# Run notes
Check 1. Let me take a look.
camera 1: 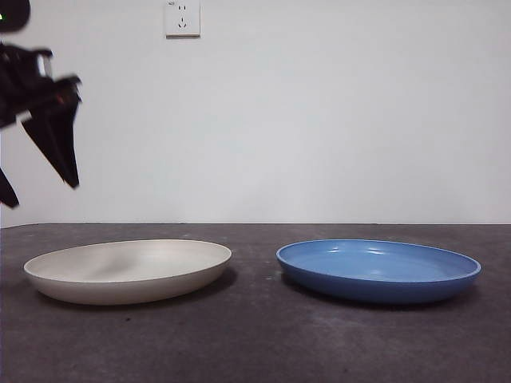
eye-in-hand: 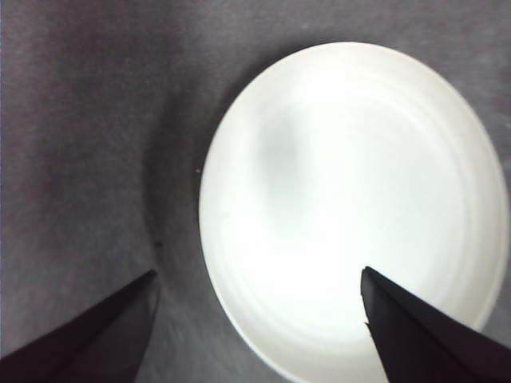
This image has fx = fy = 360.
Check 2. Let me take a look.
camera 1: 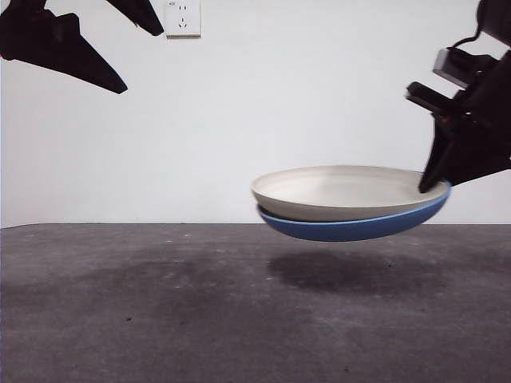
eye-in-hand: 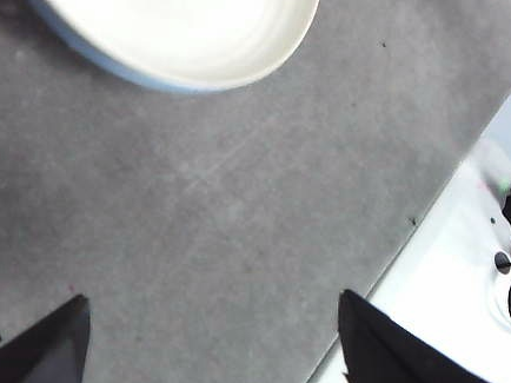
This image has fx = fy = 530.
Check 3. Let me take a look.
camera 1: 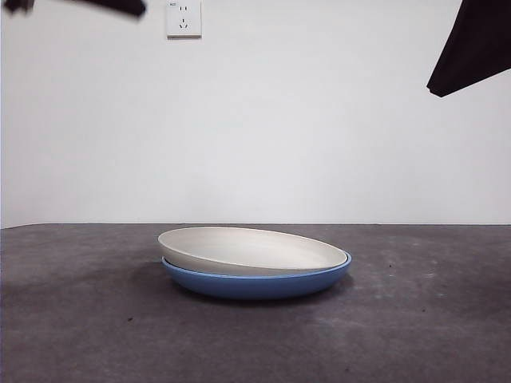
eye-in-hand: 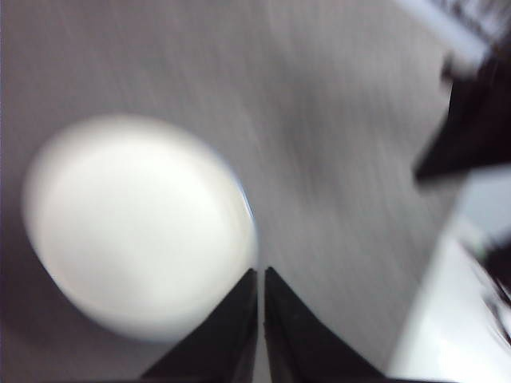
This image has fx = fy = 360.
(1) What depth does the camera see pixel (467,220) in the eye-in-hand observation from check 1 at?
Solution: Approximately 258 millimeters
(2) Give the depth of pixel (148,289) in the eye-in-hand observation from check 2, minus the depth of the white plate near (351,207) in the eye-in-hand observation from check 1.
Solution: 79 millimeters
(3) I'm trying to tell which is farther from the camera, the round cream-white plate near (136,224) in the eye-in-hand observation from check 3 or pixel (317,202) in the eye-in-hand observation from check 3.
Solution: Pixel (317,202) in the eye-in-hand observation from check 3
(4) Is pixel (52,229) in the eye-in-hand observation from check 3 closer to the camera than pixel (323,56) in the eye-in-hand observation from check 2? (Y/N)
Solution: Y
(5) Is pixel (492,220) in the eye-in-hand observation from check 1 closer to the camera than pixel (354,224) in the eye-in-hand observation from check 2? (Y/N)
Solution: Y
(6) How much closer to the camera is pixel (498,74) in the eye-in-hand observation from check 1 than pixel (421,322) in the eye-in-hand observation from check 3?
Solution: 143 millimeters
